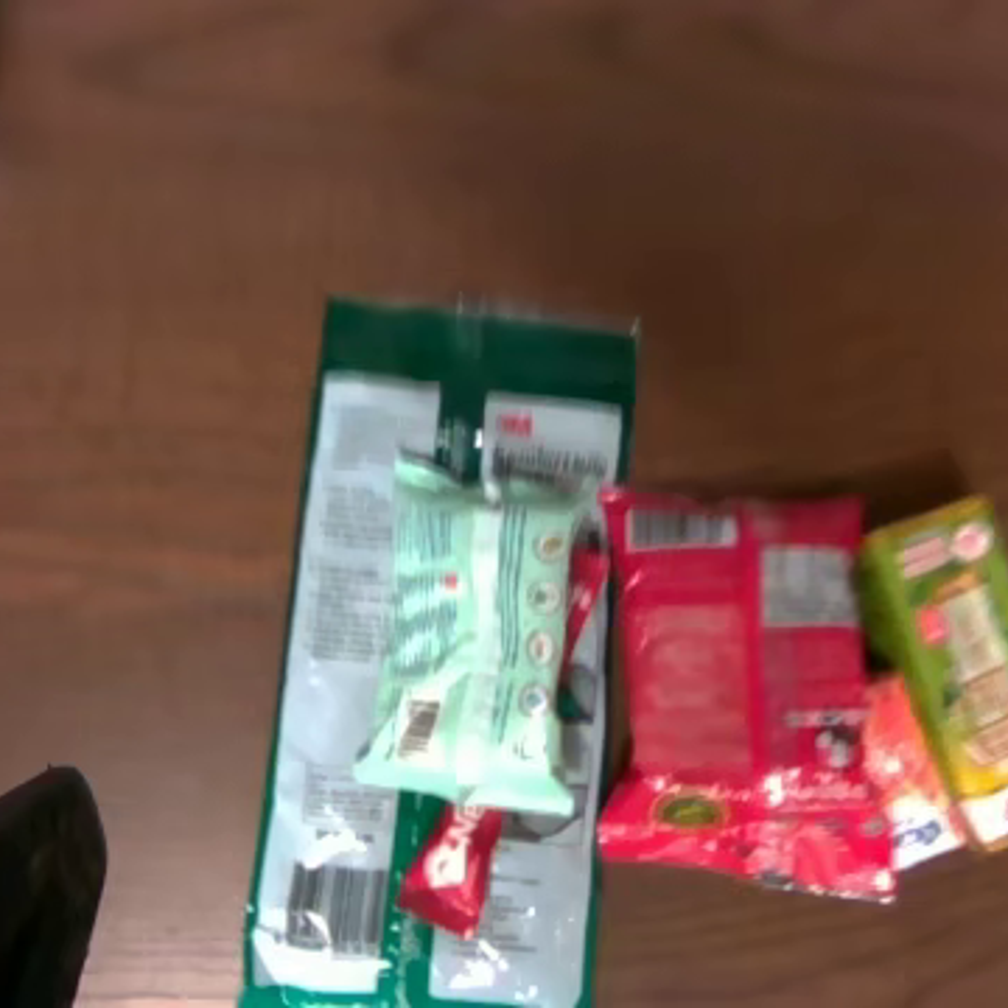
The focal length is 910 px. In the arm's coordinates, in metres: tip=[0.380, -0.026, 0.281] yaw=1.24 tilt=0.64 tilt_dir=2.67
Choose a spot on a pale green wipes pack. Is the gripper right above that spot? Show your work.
Pale green wipes pack: at (463, 746)
Where the gripper would land: (473, 730)
Offset right in the image: about -0.003 m
Offset up in the image: about -0.006 m
Image right, in the arm's axes = (cos(yaw), sin(yaw)) = (cos(1.24), sin(1.24)) = (0.325, 0.946)
Image up, in the arm's axes = (-sin(yaw), cos(yaw)) = (-0.946, 0.325)
Move = offset right * image right + offset up * image up = -0.003 * (0.325, 0.946) + (-0.006) * (-0.946, 0.325) = (0.005, -0.005) m
Target = tip + move = (0.380, -0.026) + (0.005, -0.005) = (0.385, -0.031) m
Length of the move = sqrt(0.005^2 + (-0.005)^2) = 0.007 m
Lined up (within 0.02 m)? 0.007 < 0.02, so yes
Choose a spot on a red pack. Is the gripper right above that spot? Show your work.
Red pack: at (743, 799)
Where the gripper would land: (473, 730)
Offset right in the image: about 0.102 m
Offset up in the image: about -0.026 m
Image right, in the arm's axes = (cos(yaw), sin(yaw)) = (cos(1.24), sin(1.24)) = (0.325, 0.946)
Image up, in the arm's axes = (-sin(yaw), cos(yaw)) = (-0.946, 0.325)
Move = offset right * image right + offset up * image up = 0.102 * (0.325, 0.946) + (-0.026) * (-0.946, 0.325) = (0.058, 0.088) m
Target = tip + move = (0.380, -0.026) + (0.058, 0.088) = (0.438, 0.062) m
Length of the move = sqrt(0.058^2 + 0.088^2) = 0.105 m
Lined up (within 0.02 m)? 0.105 >= 0.02, so no
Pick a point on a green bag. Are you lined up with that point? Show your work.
Green bag: at (480, 390)
Where the gripper would land: (473, 730)
Offset right in the image: about 0.001 m
Offset up in the image: about 0.142 m
Image right, in the arm's axes = (cos(yaw), sin(yaw)) = (cos(1.24), sin(1.24)) = (0.325, 0.946)
Image up, in the arm's axes = (-sin(yaw), cos(yaw)) = (-0.946, 0.325)
Move = offset right * image right + offset up * image up = 0.001 * (0.325, 0.946) + 0.142 * (-0.946, 0.325) = (-0.134, 0.047) m
Target = tip + move = (0.380, -0.026) + (-0.134, 0.047) = (0.246, 0.021) m
Length of the move = sqrt((-0.134)^2 + 0.047^2) = 0.142 m
Lined up (within 0.02 m)? 0.142 >= 0.02, so no
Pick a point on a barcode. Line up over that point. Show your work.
Barcode: at (331, 905)
Where the gripper would land: (473, 730)
Offset right in the image: about -0.053 m
Offset up in the image: about -0.068 m
Image right, in the arm's axes = (cos(yaw), sin(yaw)) = (cos(1.24), sin(1.24)) = (0.325, 0.946)
Image up, in the arm's axes = (-sin(yaw), cos(yaw)) = (-0.946, 0.325)
Move = offset right * image right + offset up * image up = -0.053 * (0.325, 0.946) + (-0.068) * (-0.946, 0.325) = (0.047, -0.072) m
Target = tip + move = (0.380, -0.026) + (0.047, -0.072) = (0.427, -0.098) m
Length of the move = sqrt(0.047^2 + (-0.072)^2) = 0.086 m
Lined up before the move (within 0.02 m)? 0.086 >= 0.02, so no
